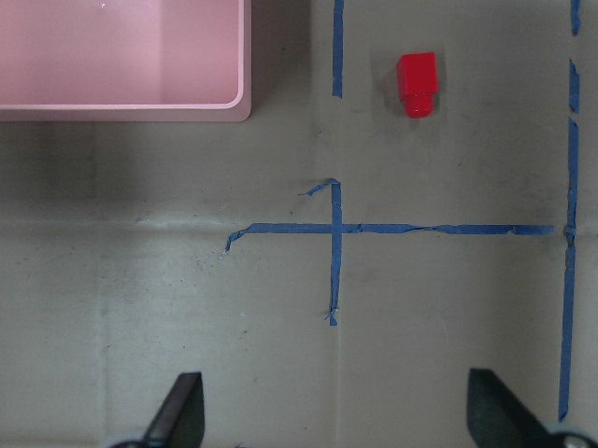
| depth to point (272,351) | 17.9 inches. |
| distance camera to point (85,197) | 17.9 inches. |
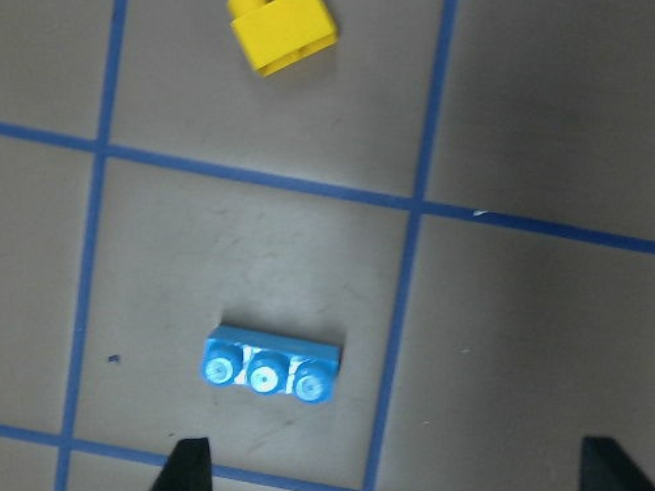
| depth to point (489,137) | 17.0 inches. |
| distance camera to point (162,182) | 17.7 inches. |
